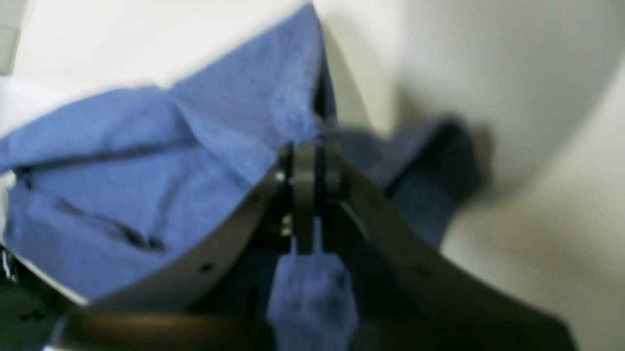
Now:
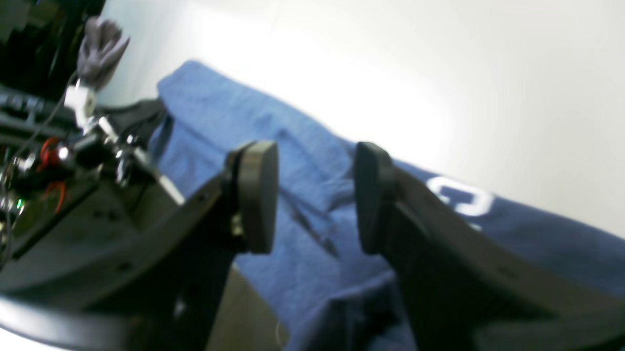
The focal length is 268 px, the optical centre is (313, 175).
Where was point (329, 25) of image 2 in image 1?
[113, 59]
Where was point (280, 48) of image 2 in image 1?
[82, 90]
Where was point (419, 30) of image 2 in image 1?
[176, 48]
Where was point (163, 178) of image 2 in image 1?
[21, 257]
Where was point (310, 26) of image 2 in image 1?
[99, 63]
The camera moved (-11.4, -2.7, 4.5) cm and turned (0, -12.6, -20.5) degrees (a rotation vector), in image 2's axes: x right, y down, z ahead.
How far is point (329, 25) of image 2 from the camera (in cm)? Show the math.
Match in image 1: (113, 59)
Lens distortion: small
With the camera's turn undone = (113, 59) rotated by (0, 12.6, 20.5) degrees = (237, 25)
Disparity in x = 237 − 329 = -92 px
Pixels from centre = 237 − 313 = -76 px
Depth = (focal length × move right − pixels from centre × move ahead) ÷ disparity = (268 × (-11.4) − (-76) × 4.5) ÷ (-92) = (-3055.2 − (-342)) ÷ (-92) = -2713.2 ÷ (-92) = 29.5 cm
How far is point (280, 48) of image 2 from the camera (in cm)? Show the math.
Match in image 1: (82, 90)
Lens distortion: small
With the camera's turn undone = (82, 90) rotated by (0, 12.6, 20.5) degrees = (205, 45)
Disparity in x = 205 − 280 = -75 px
Pixels from centre = 205 − 313 = -108 px
Depth = (focal length × move right − pixels from centre × move ahead) ÷ disparity = (268 × (-11.4) − (-108) × 4.5) ÷ (-75) = (-3055.2 − (-486)) ÷ (-75) = -2569.2 ÷ (-75) = 34.3 cm
